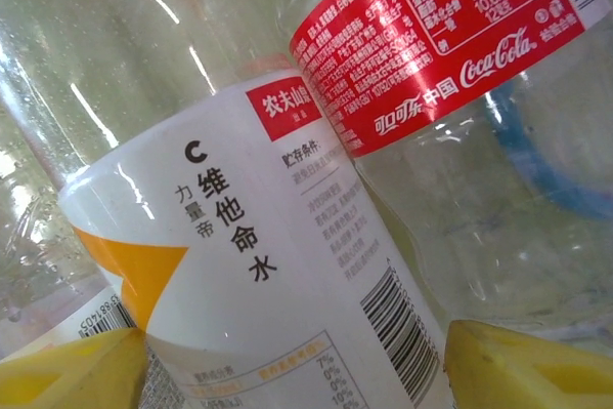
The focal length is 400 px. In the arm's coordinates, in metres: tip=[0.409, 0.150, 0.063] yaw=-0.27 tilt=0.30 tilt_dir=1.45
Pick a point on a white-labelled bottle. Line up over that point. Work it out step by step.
White-labelled bottle: pixel (256, 279)
Going straight down, the gripper lands at: (295, 342)
Offset right in the image ≈ -0.006 m
Offset up in the image ≈ 0.021 m
Image right, in the arm's axes = (cos(yaw), sin(yaw)) = (cos(-0.27), sin(-0.27)) = (0.964, -0.267)
Image up, in the arm's axes = (-sin(yaw), cos(yaw)) = (0.267, 0.964)
Move = offset right * image right + offset up * image up = -0.006 * (0.964, -0.267) + 0.021 * (0.267, 0.964) = (0.000, 0.022) m
Goal = tip + move = (0.409, 0.150) + (0.000, 0.022) = (0.409, 0.172) m
Length of the move = sqrt(0.000^2 + 0.022^2) = 0.022 m
Already lined up (within 0.02 m)? 0.022 >= 0.02, so no
